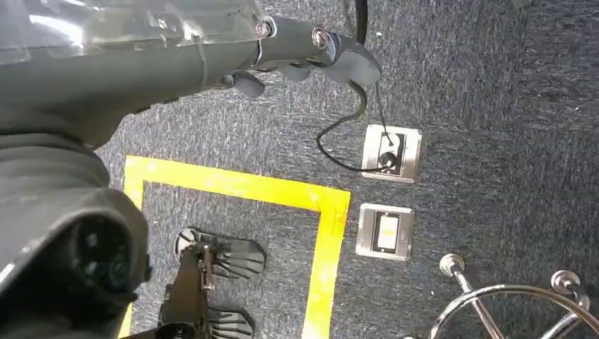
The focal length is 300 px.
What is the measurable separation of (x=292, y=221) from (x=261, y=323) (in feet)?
0.881

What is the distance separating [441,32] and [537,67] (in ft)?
0.653

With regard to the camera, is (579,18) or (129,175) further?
(129,175)

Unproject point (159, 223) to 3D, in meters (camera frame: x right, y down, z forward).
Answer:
(-0.370, 0.135, 0.773)

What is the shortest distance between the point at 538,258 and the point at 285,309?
0.557 metres

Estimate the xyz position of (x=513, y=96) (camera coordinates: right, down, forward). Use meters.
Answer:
(0.424, -0.151, 0.608)

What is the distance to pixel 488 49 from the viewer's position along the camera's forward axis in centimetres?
61.4

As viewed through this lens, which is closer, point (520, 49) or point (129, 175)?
point (520, 49)

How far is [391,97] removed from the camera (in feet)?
2.131

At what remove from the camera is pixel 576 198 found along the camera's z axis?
1.945 feet

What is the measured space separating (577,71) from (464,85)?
8.19 inches

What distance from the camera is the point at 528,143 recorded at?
0.606 metres

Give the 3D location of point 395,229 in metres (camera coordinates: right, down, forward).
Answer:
(0.200, 0.129, 0.660)

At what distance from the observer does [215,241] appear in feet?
2.399

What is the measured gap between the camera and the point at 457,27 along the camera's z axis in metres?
0.623

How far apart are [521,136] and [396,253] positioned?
0.350 metres

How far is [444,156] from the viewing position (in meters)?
0.635

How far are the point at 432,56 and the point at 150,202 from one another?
0.752m

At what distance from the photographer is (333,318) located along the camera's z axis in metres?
0.699

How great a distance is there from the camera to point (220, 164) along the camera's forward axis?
0.731 m
